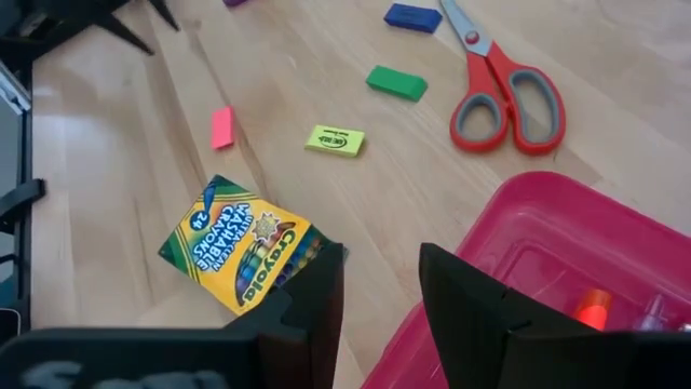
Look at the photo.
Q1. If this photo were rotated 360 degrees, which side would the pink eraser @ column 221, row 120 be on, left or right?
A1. Left

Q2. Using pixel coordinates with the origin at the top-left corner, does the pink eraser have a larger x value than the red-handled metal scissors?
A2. No

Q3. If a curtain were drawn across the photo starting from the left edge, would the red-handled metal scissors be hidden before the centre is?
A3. No

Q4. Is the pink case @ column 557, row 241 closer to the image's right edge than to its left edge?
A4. Yes

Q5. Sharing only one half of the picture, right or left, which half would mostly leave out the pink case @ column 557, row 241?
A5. Left

